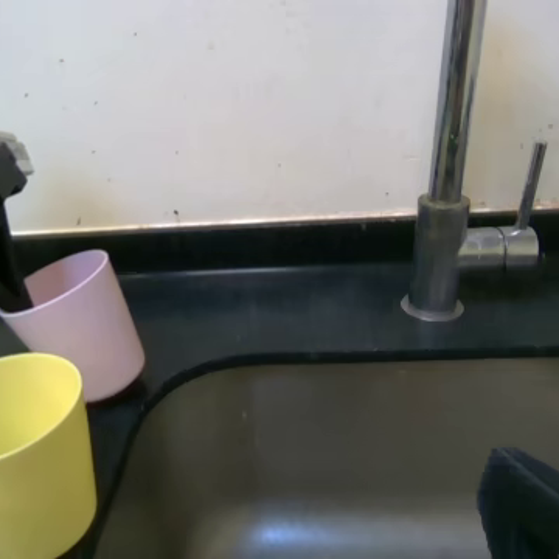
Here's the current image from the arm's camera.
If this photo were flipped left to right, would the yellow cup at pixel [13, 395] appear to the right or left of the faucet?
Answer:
right
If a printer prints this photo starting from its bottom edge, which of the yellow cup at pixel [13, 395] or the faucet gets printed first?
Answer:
the yellow cup
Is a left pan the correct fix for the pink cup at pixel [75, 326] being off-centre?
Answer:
yes
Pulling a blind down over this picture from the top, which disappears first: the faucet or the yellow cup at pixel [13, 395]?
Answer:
the faucet
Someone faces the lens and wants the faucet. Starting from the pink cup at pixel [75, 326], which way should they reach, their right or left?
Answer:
left
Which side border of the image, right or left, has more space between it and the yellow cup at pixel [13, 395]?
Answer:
right
